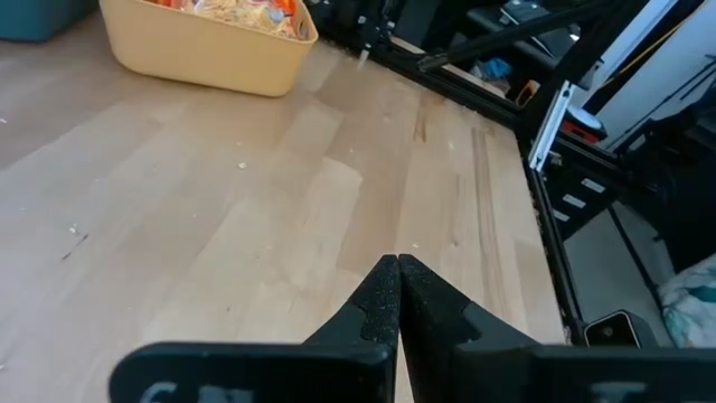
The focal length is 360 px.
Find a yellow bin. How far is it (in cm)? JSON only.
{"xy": [175, 45], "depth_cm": 35.2}
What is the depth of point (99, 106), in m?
0.319
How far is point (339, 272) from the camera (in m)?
0.301
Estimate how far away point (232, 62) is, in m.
0.380
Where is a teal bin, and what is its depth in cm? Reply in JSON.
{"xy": [34, 18], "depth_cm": 32.2}
